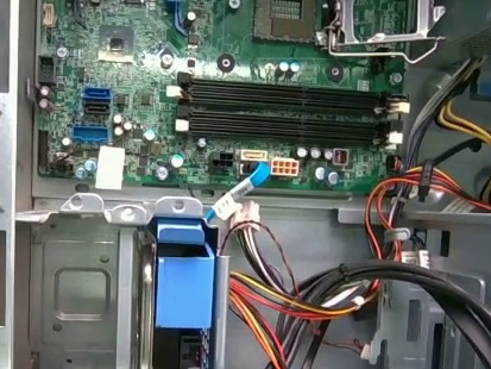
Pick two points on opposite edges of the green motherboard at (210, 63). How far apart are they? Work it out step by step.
Actual size ≈ 24.1 cm
Edge pixels: (39, 58), (404, 69)
Size in the image = √((404 - 39)² + (69 - 58)²) = 365 px
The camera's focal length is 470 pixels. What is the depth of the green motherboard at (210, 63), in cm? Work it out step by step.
Distance from the camera = focal length × actual size / size in the image = 470 × 24.1 / 365 = 31.0 cm
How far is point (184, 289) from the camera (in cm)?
17.2
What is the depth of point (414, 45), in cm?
30.1
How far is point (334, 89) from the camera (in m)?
0.311
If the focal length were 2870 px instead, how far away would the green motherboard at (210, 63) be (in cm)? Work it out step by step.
Distance from the camera = focal length × actual size / size in the image = 2870 × 24.1 / 365 = 189.5 cm
